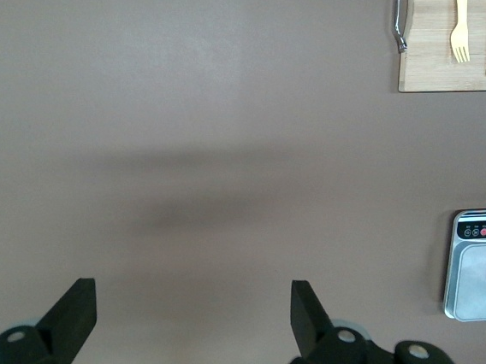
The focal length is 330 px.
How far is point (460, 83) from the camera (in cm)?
51.1
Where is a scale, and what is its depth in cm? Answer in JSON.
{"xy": [466, 274], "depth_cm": 55.6}
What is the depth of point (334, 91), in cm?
51.0
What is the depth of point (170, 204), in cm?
52.8
